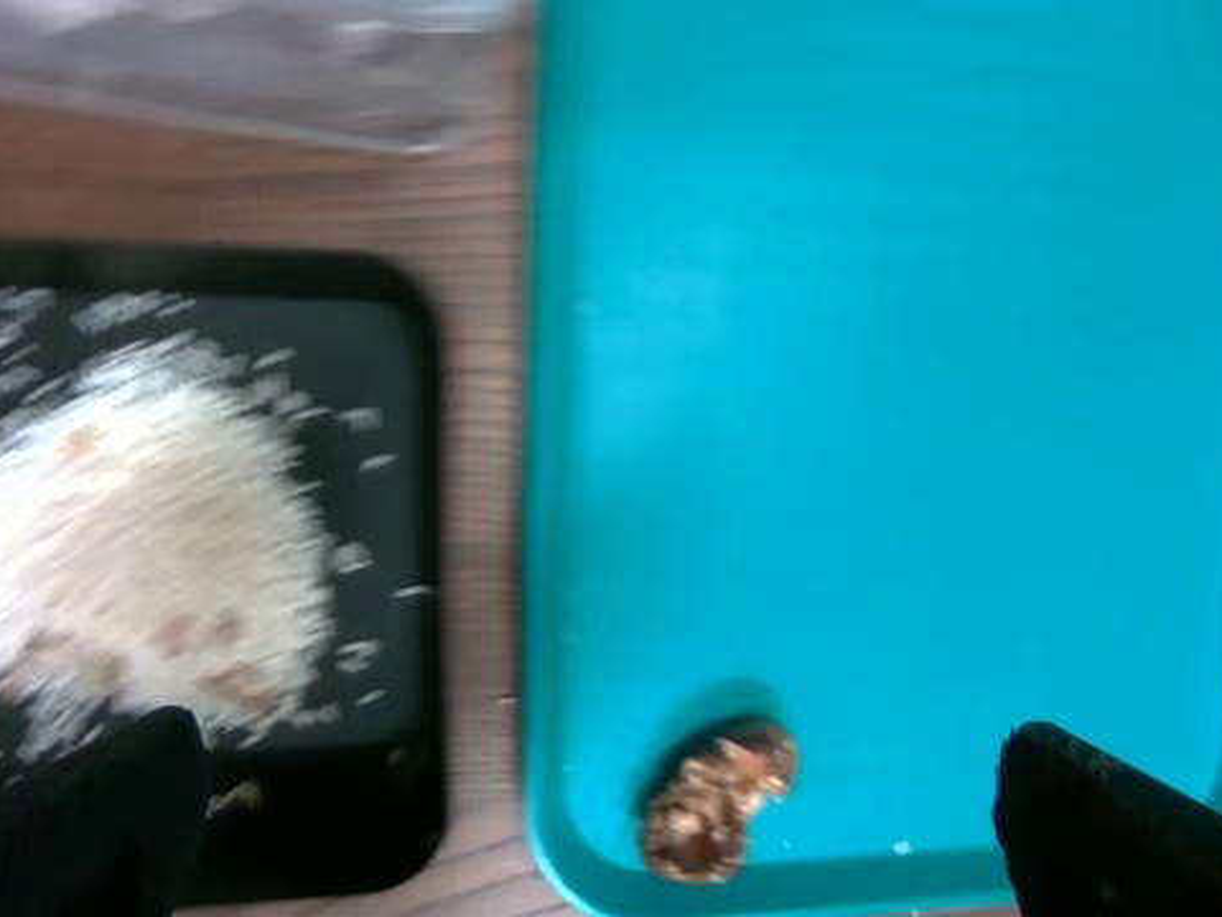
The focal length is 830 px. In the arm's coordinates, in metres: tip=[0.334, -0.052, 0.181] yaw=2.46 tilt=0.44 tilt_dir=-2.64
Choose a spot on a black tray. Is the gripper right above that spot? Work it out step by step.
Black tray: pixel (339, 836)
Spot straight below the gripper: (504, 531)
Gap right in the picture ≈ -0.055 m
Gap up in the picture ≈ -0.102 m
Picture right, in the arm's axes = (cos(yaw), sin(yaw)) = (cos(2.46), sin(2.46)) = (-0.777, 0.630)
Picture up, in the arm's axes = (-sin(yaw), cos(yaw)) = (-0.630, -0.777)
Move = gap right * picture right + gap up * picture up = -0.055 * (-0.777, 0.630) + (-0.102) * (-0.630, -0.777) = (0.107, 0.045) m
Target = tip + move = (0.334, -0.052) + (0.107, 0.045) = (0.441, -0.007) m
Distance to move = sqrt(0.107^2 + 0.045^2) = 0.116 m
Lined up (within 0.02 m)? 0.116 >= 0.02, so no
